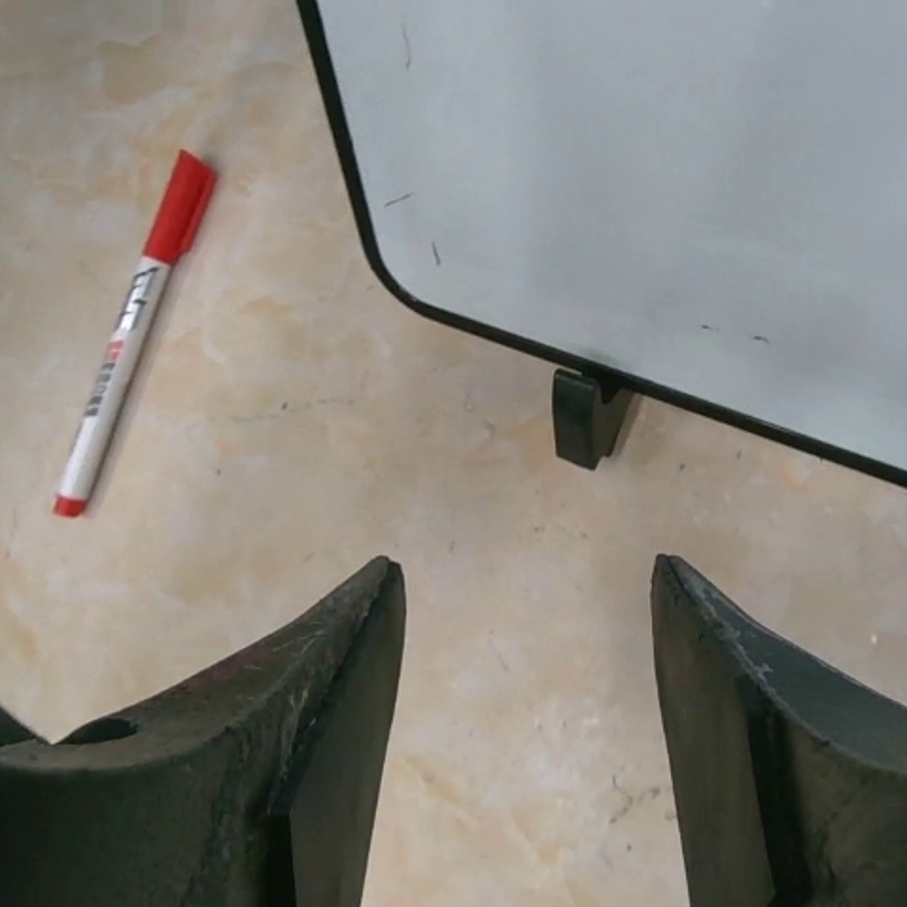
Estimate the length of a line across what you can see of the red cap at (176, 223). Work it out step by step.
Actual size ~ 3.9 cm
Edges: (162, 260), (200, 161)
Apparent size = sqrt((200 - 162)**2 + (260 - 161)**2) = 106 px
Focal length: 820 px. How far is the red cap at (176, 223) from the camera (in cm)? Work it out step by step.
Distance from the camera = focal length * actual size / apparent size = 820 * 3.9 / 106 = 30.2 cm
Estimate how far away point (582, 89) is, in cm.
16.6
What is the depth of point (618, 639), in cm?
24.4
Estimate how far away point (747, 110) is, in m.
0.152
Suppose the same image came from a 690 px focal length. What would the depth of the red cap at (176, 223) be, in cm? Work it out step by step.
Distance from the camera = focal length * actual size / apparent size = 690 * 3.9 / 106 = 25.4 cm
